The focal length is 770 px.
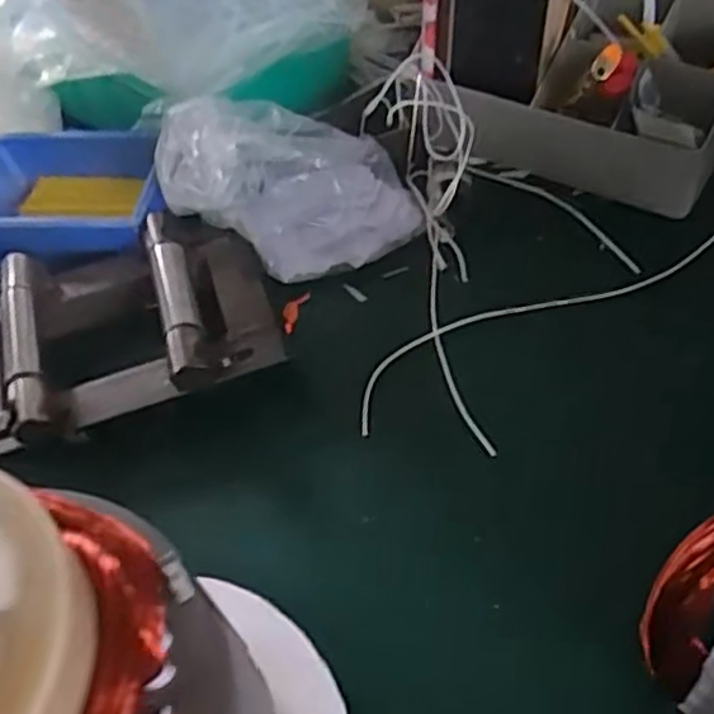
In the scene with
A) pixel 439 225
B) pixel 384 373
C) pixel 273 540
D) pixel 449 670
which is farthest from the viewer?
pixel 439 225

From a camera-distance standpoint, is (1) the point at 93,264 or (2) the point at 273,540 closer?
(2) the point at 273,540

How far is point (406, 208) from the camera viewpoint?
21.46 inches

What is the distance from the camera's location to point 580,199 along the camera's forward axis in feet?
1.777

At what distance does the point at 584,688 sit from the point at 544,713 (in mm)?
23

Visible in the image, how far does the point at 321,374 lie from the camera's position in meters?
0.492

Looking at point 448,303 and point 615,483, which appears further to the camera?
point 448,303

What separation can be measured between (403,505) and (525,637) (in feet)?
0.328

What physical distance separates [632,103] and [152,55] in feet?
1.103

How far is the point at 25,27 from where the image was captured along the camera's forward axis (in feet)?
1.981

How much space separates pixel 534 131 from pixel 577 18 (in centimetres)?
7.2

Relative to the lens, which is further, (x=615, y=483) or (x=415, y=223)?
(x=415, y=223)

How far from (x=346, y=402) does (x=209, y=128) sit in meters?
0.179

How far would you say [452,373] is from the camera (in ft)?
1.581

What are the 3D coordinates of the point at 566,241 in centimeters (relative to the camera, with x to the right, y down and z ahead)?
(14.1, -7.7, 51.9)

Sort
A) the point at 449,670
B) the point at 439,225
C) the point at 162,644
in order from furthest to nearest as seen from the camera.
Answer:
the point at 439,225
the point at 449,670
the point at 162,644

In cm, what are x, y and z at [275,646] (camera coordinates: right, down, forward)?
(-3.9, 14.0, 36.9)

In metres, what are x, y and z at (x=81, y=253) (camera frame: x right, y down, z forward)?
(-0.185, -0.069, 0.548)

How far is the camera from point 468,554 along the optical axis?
0.404 m

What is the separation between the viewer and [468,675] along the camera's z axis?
37.7 centimetres

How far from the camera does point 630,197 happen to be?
540mm

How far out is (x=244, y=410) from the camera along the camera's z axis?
489 millimetres

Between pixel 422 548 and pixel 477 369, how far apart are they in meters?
0.125
